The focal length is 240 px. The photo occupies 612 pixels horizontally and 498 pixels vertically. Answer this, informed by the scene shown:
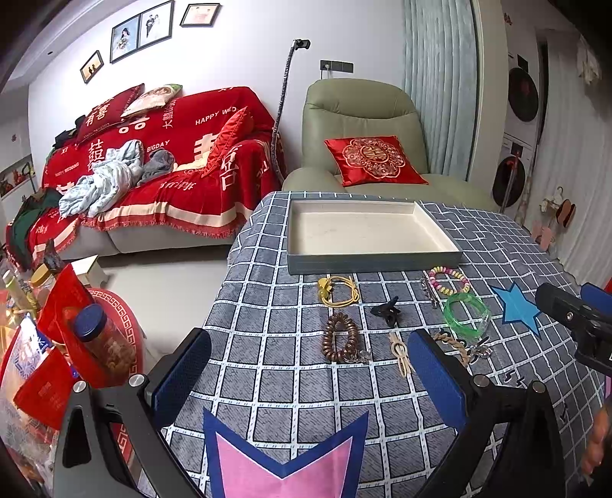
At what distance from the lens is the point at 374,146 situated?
3.475ft

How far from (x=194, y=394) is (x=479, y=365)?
12.69 inches

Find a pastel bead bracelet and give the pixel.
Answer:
(450, 280)

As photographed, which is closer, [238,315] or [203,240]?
[238,315]

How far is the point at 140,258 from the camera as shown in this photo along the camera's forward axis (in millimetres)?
1288

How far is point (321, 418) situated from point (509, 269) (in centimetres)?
45.0

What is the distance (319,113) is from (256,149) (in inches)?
21.90

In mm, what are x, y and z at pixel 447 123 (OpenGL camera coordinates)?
(835, 829, -1059)

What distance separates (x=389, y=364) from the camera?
22.6cm

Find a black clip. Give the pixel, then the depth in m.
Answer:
(387,311), 0.272 m

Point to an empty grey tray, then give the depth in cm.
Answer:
[367,263], 33.8 cm

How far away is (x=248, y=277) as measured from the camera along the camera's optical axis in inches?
13.24

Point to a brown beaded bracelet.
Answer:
(339, 338)

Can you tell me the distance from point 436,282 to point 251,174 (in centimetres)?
84.2

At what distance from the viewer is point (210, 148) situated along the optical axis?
4.319 feet

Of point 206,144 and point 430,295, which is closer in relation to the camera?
point 430,295

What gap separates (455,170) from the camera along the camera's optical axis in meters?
1.138

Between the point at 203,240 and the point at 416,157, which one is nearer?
the point at 203,240

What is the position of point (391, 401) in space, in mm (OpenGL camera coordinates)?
(80, -135, -191)

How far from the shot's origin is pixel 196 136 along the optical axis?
1.302 m

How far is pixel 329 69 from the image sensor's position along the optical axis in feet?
4.449

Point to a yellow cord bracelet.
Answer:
(339,293)

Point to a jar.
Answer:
(103,345)
